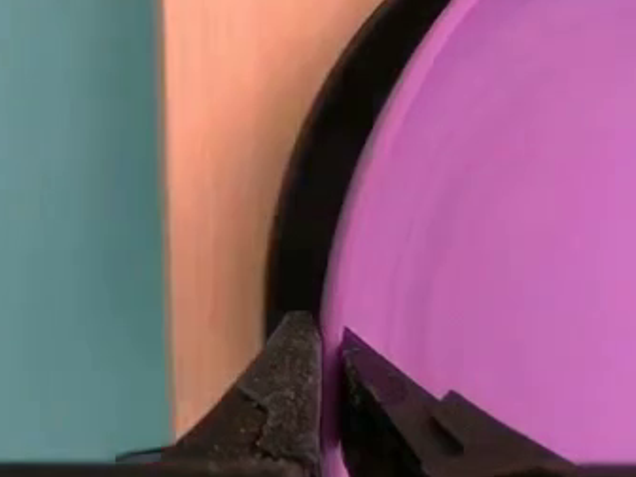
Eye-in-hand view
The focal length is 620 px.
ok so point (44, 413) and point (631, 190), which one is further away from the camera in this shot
Point (44, 413)
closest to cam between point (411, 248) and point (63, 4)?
Point (411, 248)
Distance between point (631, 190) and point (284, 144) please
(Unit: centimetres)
8.4 centimeters
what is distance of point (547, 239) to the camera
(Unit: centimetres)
14.2 centimeters
